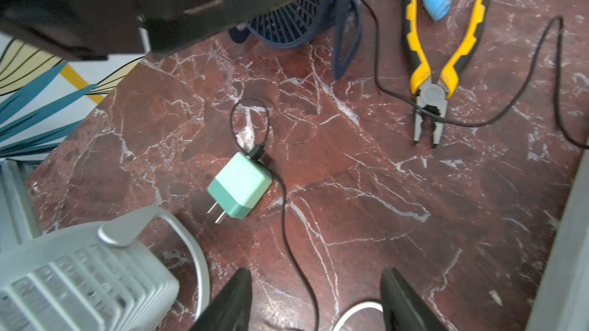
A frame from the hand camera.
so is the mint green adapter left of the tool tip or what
Yes.
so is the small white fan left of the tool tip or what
Yes.
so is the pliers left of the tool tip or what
No.
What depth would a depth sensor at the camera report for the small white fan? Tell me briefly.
Depth: 124 millimetres.
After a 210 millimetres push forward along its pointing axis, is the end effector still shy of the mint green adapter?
No.
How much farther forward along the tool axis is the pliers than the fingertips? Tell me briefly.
About 139 millimetres.
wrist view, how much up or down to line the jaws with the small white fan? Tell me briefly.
I'd say 28 millimetres down.
